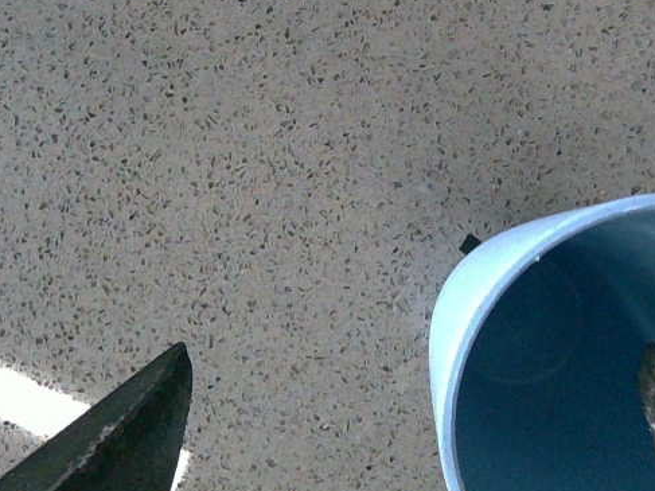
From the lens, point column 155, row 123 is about 0.196 m away.
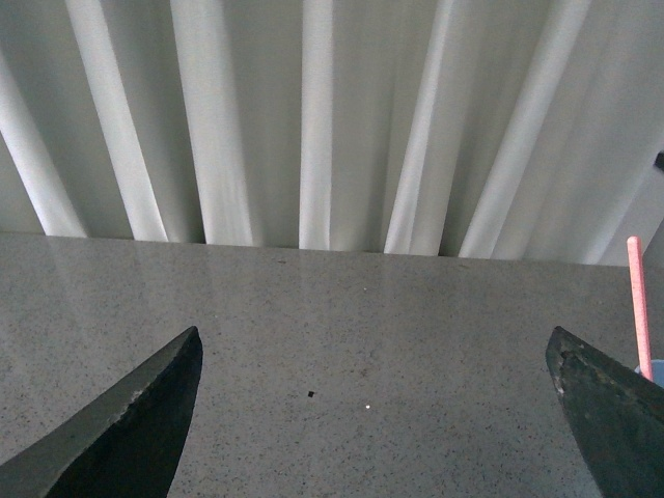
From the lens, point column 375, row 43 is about 0.502 m away.
